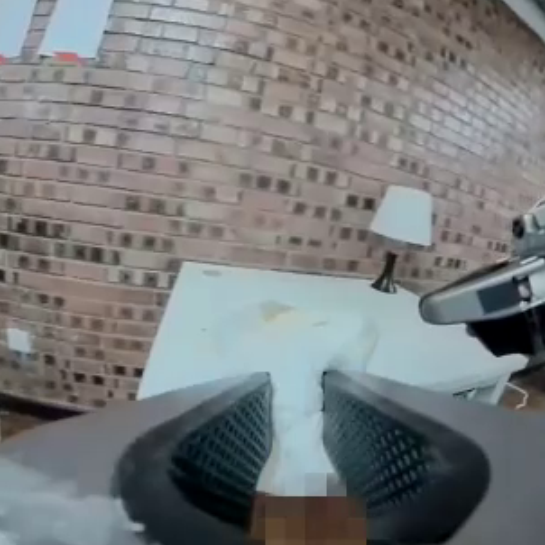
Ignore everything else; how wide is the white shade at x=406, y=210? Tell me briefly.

Close to 16.7 centimetres.

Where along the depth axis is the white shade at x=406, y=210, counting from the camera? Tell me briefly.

Around 83.5 centimetres.

